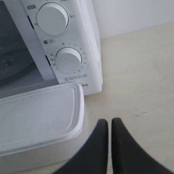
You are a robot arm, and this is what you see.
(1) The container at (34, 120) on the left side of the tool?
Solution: Yes.
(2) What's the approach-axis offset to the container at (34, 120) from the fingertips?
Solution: 16.8 centimeters.
